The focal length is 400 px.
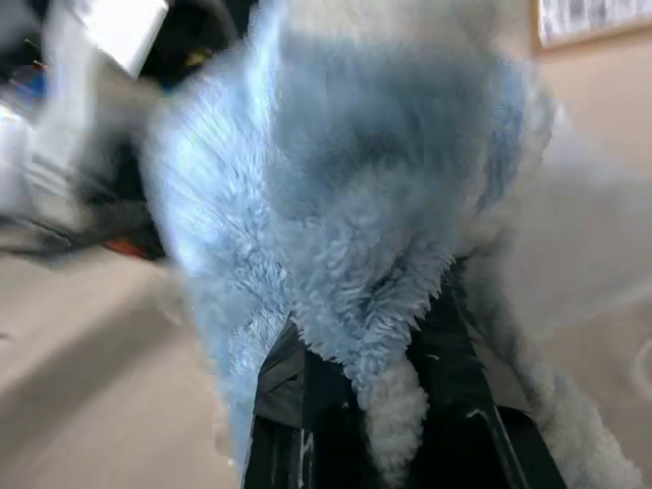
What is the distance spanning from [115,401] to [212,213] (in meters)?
0.193

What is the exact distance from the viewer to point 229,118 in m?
0.088

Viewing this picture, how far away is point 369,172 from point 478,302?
4.5cm

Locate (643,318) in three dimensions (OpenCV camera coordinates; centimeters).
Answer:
(12.7, 2.9, 15.7)

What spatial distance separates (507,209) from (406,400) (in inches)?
1.87

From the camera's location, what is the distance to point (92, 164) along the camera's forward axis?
132mm

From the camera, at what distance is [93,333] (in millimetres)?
289

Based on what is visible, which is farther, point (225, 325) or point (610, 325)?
point (610, 325)

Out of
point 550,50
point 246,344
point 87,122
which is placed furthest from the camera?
point 550,50

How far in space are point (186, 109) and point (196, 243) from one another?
0.105ft

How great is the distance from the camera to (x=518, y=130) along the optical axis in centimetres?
7.8

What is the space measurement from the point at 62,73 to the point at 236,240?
9.1cm

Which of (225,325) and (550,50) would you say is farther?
(550,50)

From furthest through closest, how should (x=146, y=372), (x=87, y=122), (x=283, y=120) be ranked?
(x=146, y=372) → (x=87, y=122) → (x=283, y=120)

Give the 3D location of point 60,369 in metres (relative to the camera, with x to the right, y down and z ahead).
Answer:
(-0.178, 0.085, 0.271)

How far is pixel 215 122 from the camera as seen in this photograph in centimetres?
9.0

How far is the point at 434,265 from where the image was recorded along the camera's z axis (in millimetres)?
60

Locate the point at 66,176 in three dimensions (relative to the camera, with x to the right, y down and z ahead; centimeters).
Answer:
(-8.5, -2.2, 13.2)

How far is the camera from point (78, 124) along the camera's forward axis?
13.0 cm

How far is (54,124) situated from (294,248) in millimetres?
116

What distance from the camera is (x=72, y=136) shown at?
0.428 feet

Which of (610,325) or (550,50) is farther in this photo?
(550,50)

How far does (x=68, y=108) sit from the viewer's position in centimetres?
13.0
